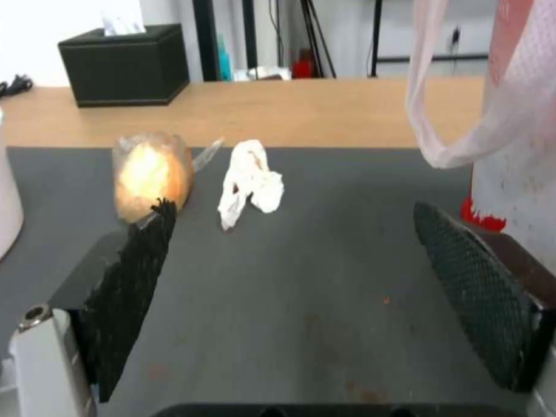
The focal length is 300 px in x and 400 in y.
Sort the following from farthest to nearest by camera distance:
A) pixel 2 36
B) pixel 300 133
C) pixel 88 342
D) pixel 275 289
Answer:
pixel 2 36 > pixel 300 133 > pixel 275 289 > pixel 88 342

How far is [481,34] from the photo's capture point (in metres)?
2.441

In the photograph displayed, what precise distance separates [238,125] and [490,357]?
1.475 ft

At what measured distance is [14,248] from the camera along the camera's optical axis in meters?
0.305

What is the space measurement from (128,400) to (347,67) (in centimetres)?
280.0

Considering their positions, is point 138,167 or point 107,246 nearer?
point 107,246

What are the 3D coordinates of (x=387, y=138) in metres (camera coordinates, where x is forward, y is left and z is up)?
(0.425, -0.157, 0.075)

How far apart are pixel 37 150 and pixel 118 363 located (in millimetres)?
529

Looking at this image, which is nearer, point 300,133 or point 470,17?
point 300,133

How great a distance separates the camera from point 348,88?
0.581 metres

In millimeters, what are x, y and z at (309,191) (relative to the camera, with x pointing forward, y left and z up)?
(344, -37, 15)

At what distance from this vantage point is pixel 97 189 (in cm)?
37.5

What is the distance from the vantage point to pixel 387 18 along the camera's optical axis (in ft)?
8.081

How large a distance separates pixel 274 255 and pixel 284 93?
0.368 m

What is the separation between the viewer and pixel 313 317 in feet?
0.765

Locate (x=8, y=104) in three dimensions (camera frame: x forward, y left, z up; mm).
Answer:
(640, 593, 171)

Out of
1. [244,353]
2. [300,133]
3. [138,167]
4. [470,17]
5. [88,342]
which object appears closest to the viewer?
[88,342]

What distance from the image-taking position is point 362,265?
268 mm

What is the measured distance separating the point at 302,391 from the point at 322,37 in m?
2.660

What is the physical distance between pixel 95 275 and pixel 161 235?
0.108ft

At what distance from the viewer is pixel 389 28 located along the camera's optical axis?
249.8 cm

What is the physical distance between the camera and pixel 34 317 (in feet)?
0.227

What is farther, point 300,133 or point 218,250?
point 300,133
